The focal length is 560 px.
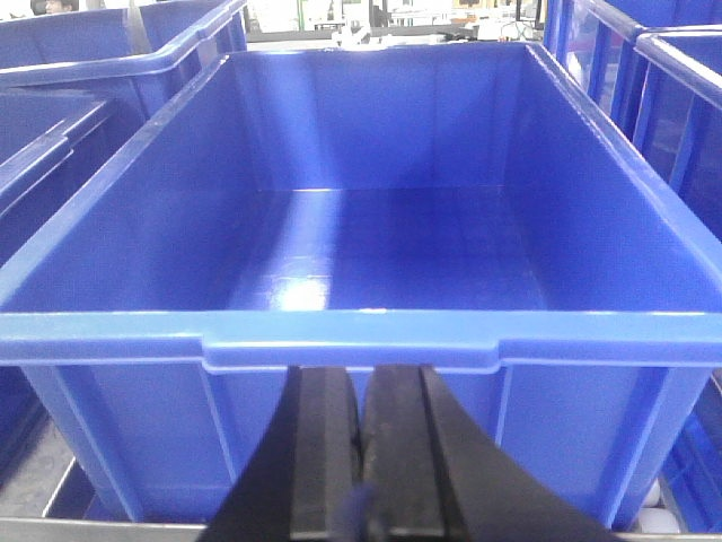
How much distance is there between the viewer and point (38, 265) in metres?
0.287

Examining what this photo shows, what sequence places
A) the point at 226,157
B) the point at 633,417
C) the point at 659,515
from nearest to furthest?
the point at 633,417 < the point at 659,515 < the point at 226,157

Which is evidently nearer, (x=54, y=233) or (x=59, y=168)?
(x=54, y=233)

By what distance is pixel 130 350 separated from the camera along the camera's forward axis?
23.4 centimetres

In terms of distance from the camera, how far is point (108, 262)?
0.350 m

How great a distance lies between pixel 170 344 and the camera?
234 millimetres

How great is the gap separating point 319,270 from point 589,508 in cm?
32.1

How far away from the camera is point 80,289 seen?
0.321 metres

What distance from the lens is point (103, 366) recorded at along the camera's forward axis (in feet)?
0.853

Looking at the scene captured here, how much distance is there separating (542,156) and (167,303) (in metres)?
0.364

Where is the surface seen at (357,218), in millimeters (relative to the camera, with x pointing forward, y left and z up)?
(643, 4, 40)

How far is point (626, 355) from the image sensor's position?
22.8 cm

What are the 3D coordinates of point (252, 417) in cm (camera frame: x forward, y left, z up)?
(27.6, 5.3, -8.1)

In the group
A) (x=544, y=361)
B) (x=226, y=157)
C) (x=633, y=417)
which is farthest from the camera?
(x=226, y=157)

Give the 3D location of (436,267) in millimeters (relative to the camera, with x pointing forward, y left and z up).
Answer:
(555, -75, -14)

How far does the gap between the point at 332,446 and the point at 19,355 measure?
0.676 ft

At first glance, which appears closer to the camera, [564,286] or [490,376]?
[490,376]

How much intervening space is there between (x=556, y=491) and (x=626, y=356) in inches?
4.71

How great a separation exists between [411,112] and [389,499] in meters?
0.613

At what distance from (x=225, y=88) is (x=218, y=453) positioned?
16.48 inches

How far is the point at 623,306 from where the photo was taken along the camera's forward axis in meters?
0.354

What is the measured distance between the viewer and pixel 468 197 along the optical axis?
67.8 cm

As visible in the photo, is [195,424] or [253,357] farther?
[195,424]
